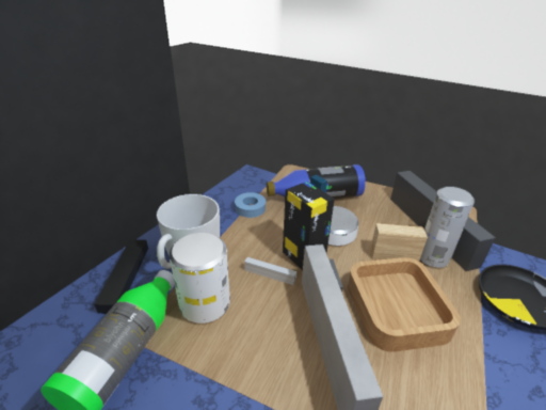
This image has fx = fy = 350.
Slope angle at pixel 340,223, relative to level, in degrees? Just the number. 0
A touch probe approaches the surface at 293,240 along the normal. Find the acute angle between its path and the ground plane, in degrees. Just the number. 0
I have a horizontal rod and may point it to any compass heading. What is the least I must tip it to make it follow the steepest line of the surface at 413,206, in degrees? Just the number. 90
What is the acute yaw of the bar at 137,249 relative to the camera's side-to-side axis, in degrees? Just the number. 89
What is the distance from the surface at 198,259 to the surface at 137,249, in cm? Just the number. 20.1
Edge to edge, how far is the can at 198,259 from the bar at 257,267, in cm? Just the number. 5.3
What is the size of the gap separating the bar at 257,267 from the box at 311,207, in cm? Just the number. 2.3
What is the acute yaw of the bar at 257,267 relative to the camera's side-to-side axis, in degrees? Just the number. 22
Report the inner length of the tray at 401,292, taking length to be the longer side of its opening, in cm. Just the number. 11.8
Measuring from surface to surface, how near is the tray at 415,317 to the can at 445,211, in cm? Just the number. 3.8
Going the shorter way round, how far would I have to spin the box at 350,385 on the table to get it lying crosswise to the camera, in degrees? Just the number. 82
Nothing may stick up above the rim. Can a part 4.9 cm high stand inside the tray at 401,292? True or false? False
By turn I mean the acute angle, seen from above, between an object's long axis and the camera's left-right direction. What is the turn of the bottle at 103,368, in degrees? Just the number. 72
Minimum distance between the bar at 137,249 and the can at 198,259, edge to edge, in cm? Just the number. 8.5
